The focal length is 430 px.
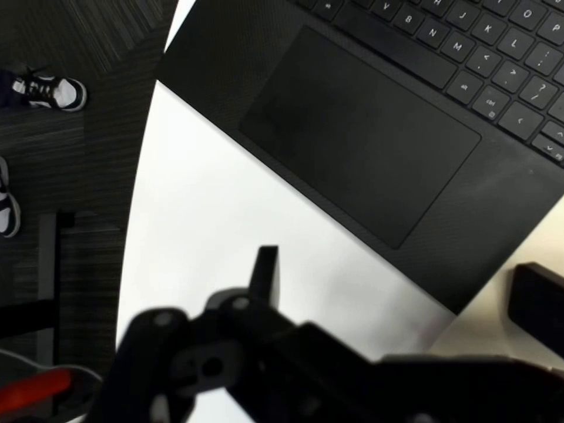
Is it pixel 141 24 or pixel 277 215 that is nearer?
pixel 277 215

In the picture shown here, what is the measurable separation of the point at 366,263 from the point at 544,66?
0.535ft

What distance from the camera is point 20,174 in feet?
5.435

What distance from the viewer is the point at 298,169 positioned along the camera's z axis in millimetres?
311

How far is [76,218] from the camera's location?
153.1cm

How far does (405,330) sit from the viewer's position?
0.924ft

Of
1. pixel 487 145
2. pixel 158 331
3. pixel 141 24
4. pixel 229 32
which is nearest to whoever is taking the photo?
pixel 158 331

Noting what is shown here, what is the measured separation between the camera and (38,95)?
1.559 metres

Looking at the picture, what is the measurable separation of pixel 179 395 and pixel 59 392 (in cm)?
39.6

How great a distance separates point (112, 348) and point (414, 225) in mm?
1396

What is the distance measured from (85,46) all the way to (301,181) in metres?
1.530

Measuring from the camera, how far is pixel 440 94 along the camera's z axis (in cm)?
27.2

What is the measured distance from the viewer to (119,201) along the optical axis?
1.463 metres

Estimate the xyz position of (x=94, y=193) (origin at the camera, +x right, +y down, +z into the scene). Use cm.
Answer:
(-63.1, -6.0, 150.7)

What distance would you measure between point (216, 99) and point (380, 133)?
0.441 feet

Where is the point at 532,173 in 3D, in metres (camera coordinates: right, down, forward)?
(0.150, -0.023, 0.249)

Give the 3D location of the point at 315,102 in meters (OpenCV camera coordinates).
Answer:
(0.024, -0.078, 0.308)

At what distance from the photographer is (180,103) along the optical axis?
35.9 cm

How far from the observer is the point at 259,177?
1.076 feet

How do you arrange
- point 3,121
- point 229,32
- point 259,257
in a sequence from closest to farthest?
point 259,257 < point 229,32 < point 3,121

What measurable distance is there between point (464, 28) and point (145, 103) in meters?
1.321

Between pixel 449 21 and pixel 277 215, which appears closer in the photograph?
pixel 449 21

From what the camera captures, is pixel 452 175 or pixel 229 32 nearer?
pixel 452 175
